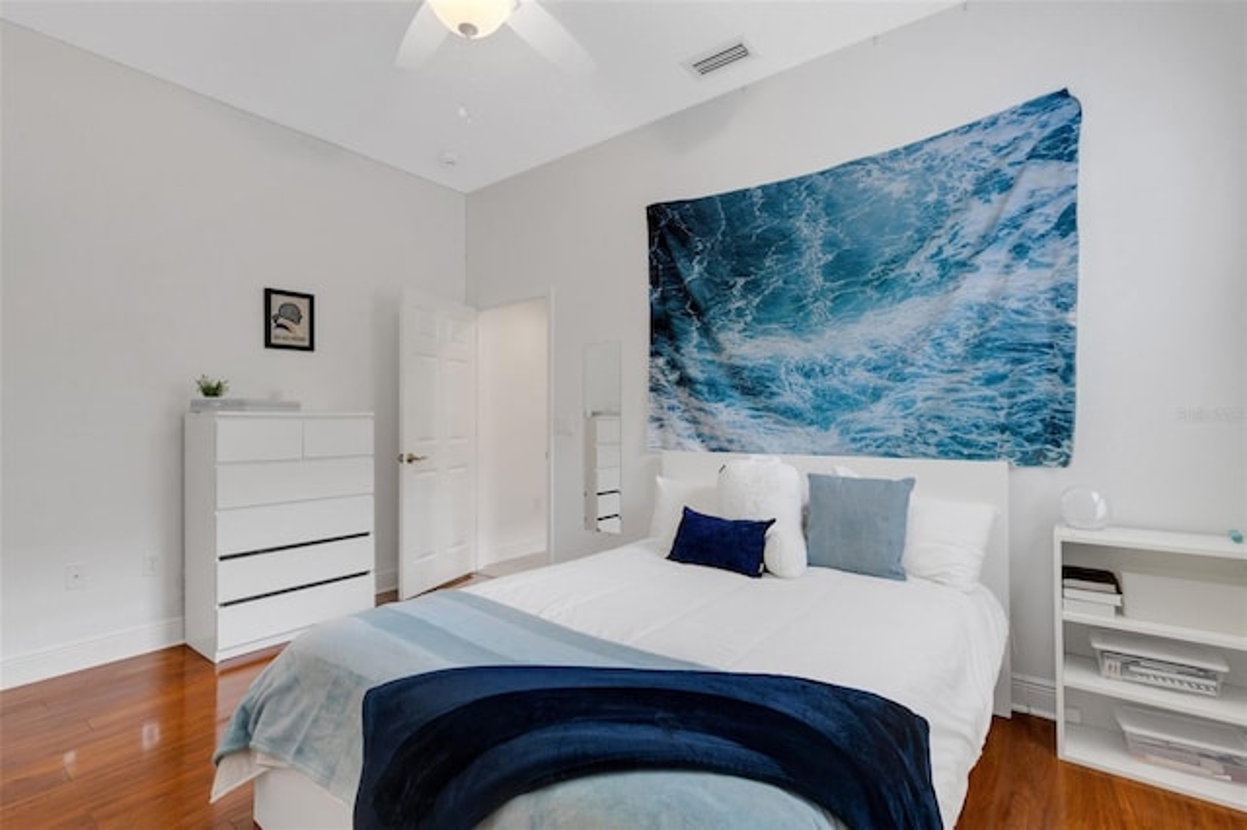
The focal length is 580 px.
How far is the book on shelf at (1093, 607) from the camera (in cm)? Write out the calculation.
Edges: (1062, 604), (1117, 613)
Actual size ≈ 19.4 cm
Size in the image = sqrt((1117 - 1062)^2 + (613 - 604)^2) = 56 px
Depth = focal length * actual size / size in the image = 580 * 19.4 / 56 = 200.9 cm
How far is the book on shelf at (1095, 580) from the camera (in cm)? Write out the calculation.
Edges: (1061, 575), (1120, 583)
Actual size ≈ 21.4 cm
Size in the image = sqrt((1120 - 1061)^2 + (583 - 575)^2) = 60 px
Depth = focal length * actual size / size in the image = 580 * 21.4 / 60 = 206.9 cm
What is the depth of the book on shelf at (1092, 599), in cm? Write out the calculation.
Edges: (1062, 594), (1122, 601)
Actual size ≈ 20.9 cm
Size in the image = sqrt((1122 - 1062)^2 + (601 - 594)^2) = 60 px
Depth = focal length * actual size / size in the image = 580 * 20.9 / 60 = 202.0 cm
